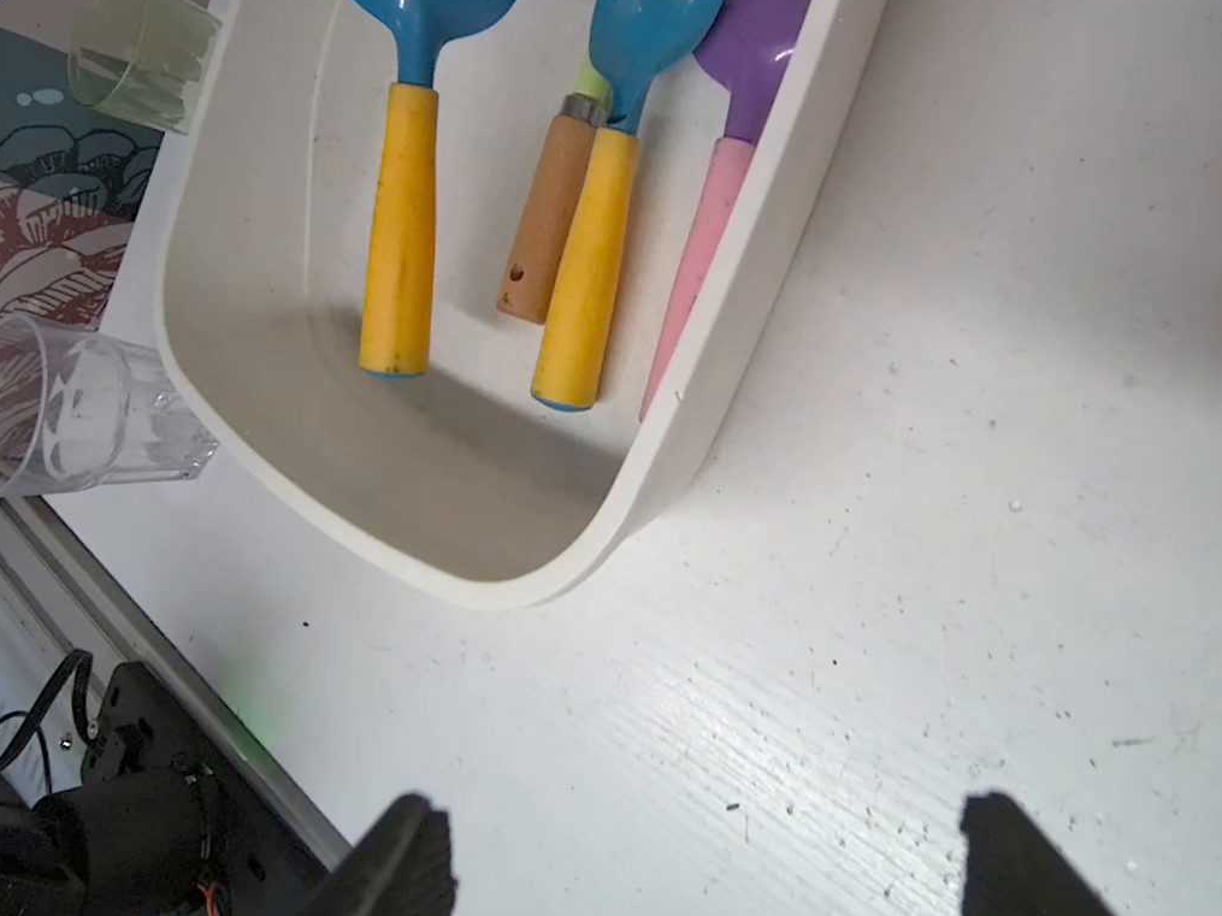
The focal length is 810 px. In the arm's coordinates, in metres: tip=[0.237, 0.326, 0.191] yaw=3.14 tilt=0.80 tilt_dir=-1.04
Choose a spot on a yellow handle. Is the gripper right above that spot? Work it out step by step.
Yellow handle: pixel (573, 346)
Going straight down, the gripper lands at: (964, 662)
Gap right in the image ≈ -0.130 m
Gap up in the image ≈ 0.102 m
Image right, in the arm's axes = (cos(yaw), sin(yaw)) = (cos(3.14), sin(3.14)) = (-1.000, 0.002)
Image up, in the arm's axes = (-sin(yaw), cos(yaw)) = (-0.002, -1.000)
Move = gap right * image right + gap up * image up = -0.130 * (-1.000, 0.002) + 0.102 * (-0.002, -1.000) = (0.130, -0.102) m
New position = tip + move = (0.237, 0.326) + (0.130, -0.102) = (0.367, 0.224) m
Length of the move = sqrt(0.130^2 + (-0.102)^2) = 0.165 m
Lined up (within 0.02 m)? 0.165 >= 0.02, so no
